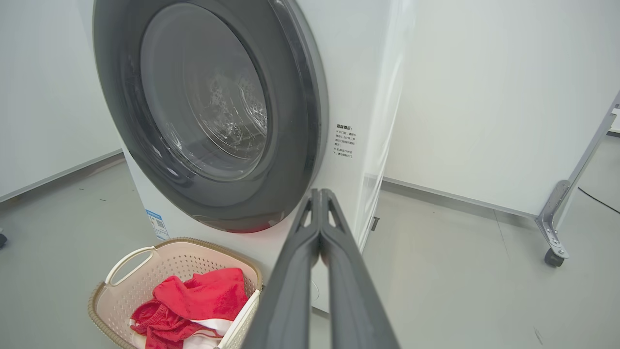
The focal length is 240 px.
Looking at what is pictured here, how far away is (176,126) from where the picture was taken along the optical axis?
1.619 feet

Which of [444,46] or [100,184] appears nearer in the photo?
[444,46]

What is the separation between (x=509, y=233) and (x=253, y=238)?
0.872 metres

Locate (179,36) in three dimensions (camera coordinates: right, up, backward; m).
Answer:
(-0.211, 0.261, -0.378)

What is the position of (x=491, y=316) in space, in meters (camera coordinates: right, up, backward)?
(0.429, -0.284, -0.527)

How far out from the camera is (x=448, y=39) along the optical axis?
0.684 m

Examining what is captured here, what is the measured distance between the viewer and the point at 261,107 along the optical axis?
378 mm

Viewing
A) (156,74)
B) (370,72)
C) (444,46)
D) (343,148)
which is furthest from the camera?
(444,46)

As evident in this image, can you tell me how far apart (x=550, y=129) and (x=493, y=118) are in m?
0.163

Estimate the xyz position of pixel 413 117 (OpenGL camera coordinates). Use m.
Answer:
(0.370, 0.271, -0.819)

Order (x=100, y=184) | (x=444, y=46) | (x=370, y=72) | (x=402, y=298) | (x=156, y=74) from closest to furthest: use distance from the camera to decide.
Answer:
(x=370, y=72), (x=156, y=74), (x=402, y=298), (x=444, y=46), (x=100, y=184)

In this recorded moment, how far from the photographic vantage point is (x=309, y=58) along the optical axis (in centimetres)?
26.4

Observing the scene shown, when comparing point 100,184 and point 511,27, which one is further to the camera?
point 100,184

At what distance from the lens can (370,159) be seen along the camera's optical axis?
0.351m

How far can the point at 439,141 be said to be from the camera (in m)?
0.817

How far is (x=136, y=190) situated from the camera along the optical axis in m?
1.024

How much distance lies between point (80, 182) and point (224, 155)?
108.3 centimetres

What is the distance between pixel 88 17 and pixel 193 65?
8.20 inches

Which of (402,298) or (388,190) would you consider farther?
(388,190)

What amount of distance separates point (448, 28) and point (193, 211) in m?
0.863

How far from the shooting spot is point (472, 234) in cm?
79.0

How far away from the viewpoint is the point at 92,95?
38.40 inches

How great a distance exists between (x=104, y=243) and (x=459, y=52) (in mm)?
1259
